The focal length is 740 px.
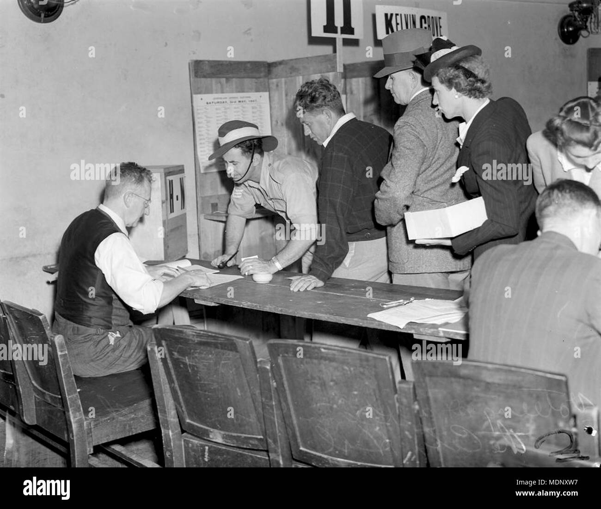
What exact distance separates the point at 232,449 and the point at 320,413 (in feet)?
1.40

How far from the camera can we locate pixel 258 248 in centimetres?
589

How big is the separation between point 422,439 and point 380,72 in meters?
2.31

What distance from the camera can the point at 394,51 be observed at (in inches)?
152

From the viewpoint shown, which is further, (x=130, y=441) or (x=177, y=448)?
(x=130, y=441)

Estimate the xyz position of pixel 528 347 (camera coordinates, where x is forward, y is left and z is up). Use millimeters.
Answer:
(2172, -672, -274)

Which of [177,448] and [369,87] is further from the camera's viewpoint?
[369,87]

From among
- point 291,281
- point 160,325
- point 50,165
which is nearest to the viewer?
point 160,325

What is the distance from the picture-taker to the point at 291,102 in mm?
5879

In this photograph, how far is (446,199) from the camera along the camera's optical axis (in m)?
3.67

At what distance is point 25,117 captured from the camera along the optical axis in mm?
4855

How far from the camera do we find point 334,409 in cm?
221

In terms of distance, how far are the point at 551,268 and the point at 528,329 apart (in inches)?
7.5

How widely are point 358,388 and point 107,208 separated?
6.20ft

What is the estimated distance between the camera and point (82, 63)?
5113 mm

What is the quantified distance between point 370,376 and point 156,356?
847 mm

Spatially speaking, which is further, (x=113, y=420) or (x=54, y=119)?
(x=54, y=119)

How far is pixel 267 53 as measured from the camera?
6184 millimetres

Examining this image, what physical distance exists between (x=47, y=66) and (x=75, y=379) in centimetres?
251

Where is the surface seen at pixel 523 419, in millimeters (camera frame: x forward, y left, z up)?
(1886, -572, -423)

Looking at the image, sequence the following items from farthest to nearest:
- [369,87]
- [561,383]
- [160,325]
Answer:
[369,87], [160,325], [561,383]

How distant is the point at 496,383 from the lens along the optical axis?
190 cm

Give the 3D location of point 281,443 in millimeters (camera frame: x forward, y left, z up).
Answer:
(2369, 62, -609)
